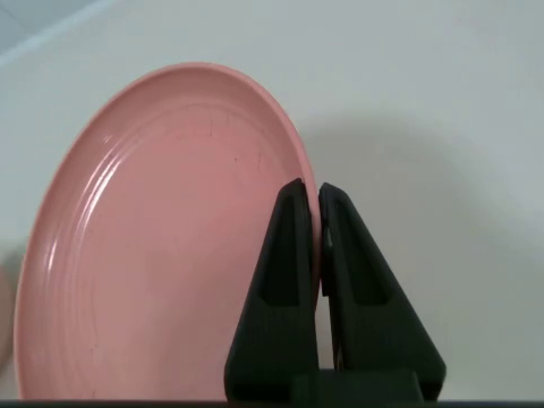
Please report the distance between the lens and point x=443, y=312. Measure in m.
Around 0.160 m.
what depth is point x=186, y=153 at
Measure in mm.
175 mm, roughly.
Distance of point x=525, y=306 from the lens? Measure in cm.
About 14.7 cm.
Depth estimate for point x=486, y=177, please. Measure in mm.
The depth is 177 mm.
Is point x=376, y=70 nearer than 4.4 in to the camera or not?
No.
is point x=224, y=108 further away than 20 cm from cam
No.
